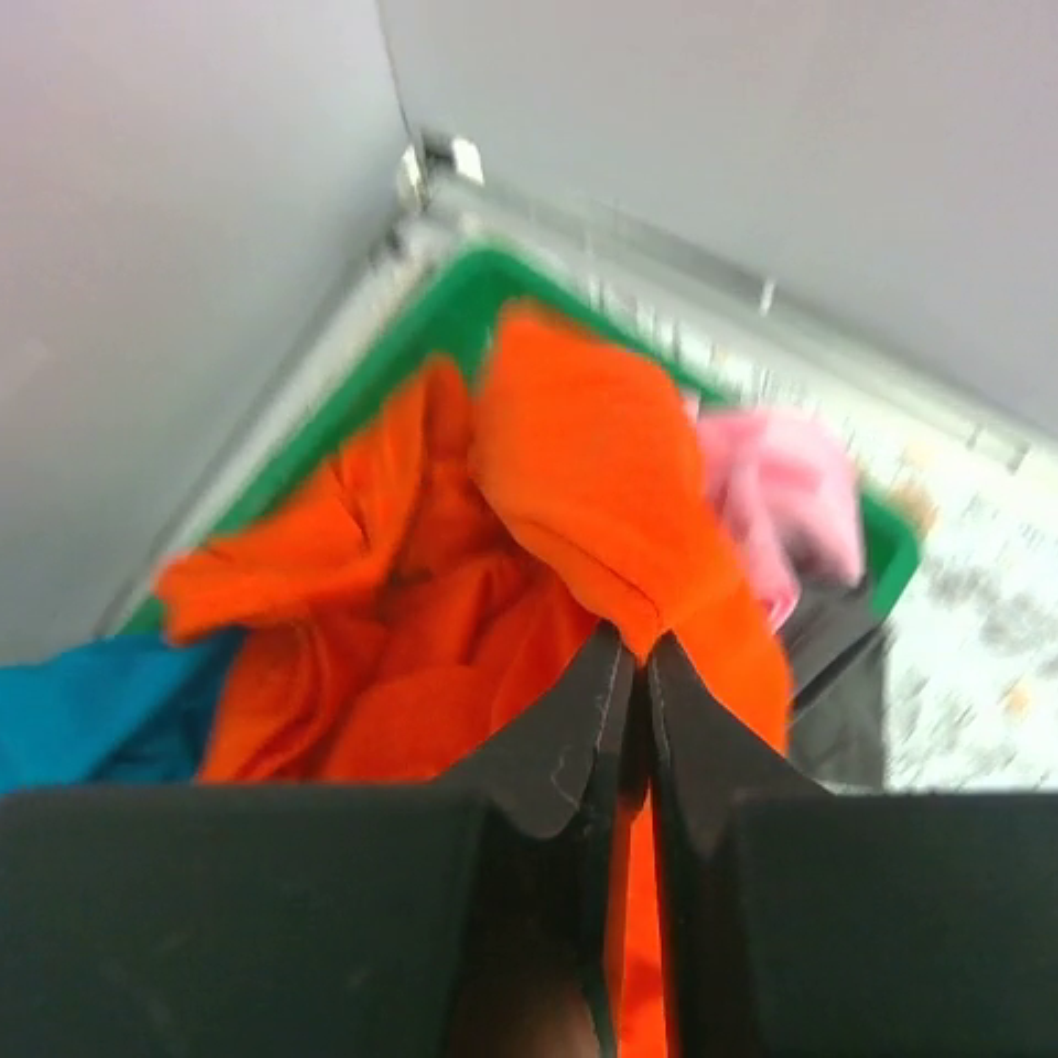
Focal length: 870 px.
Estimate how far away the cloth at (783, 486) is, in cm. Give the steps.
Physical span ≈ 8.3 cm
Endpoints: (747, 410), (827, 579)
Apparent span = √((827 - 747)² + (579 - 410)²) = 187 px
Depth = focal length × physical span / apparent span = 870 × 8.3 / 187 = 38.6 cm
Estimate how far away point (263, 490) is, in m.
0.374
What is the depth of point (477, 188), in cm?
48.3
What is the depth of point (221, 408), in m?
0.416
